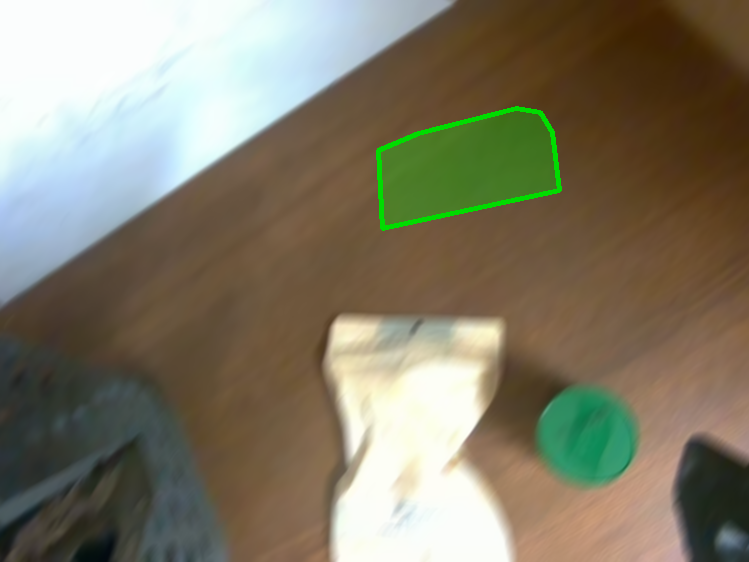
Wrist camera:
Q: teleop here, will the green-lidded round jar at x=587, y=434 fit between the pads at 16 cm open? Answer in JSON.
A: {"estimate": true}
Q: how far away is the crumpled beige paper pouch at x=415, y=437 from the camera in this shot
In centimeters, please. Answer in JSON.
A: {"estimate_cm": 41}
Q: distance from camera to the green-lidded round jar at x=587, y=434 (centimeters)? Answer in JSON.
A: {"estimate_cm": 35}
